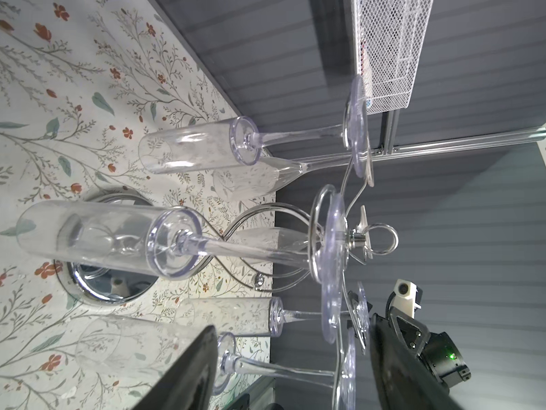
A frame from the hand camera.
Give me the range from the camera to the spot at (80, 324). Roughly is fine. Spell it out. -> Thirty-one centimetres
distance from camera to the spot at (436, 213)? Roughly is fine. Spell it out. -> Seventy-six centimetres
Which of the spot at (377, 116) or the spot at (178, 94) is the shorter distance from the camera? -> The spot at (178, 94)
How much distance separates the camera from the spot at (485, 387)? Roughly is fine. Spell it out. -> Fifty-nine centimetres
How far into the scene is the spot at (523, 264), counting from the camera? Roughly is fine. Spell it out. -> Sixty-three centimetres
